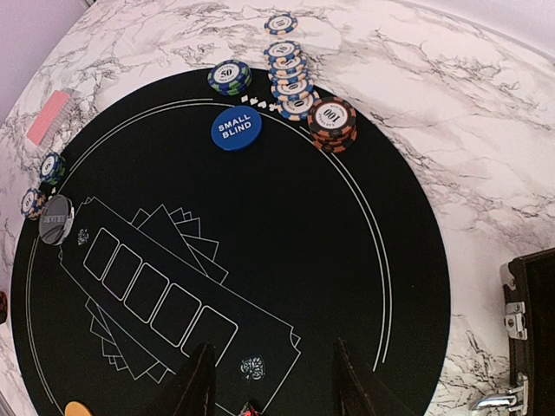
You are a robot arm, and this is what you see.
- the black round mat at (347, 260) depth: 21 cm
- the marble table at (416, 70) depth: 25 cm
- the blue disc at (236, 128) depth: 27 cm
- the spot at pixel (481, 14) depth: 26 cm
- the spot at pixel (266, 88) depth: 28 cm
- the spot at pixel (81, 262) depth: 27 cm
